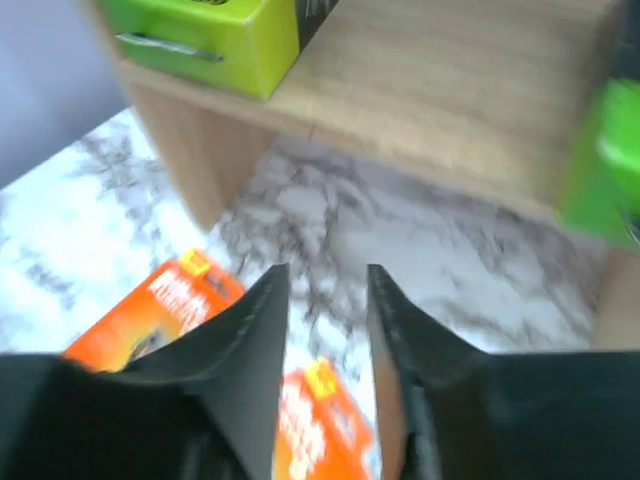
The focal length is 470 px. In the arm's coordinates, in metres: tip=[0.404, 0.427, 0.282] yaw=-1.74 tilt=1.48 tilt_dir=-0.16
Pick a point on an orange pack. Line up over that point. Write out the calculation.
Orange pack: at (189, 289)
Where the gripper would land: (343, 429)
Offset right in the image ≈ -0.138 m
Offset up in the image ≈ 0.114 m
Image right, in the arm's axes = (cos(yaw), sin(yaw)) = (cos(-1.74), sin(-1.74)) = (-0.168, -0.986)
Image up, in the arm's axes = (-sin(yaw), cos(yaw)) = (0.986, -0.168)
Move = offset right × image right + offset up × image up = -0.138 × (-0.168, -0.986) + 0.114 × (0.986, -0.168) = (0.136, 0.117) m
New position = tip + move = (0.404, 0.427) + (0.136, 0.117) = (0.540, 0.544) m
Distance to move = √(0.136² + 0.117²) = 0.179 m
Already lined up (within 0.02 m)? 0.179 ≥ 0.02, so no
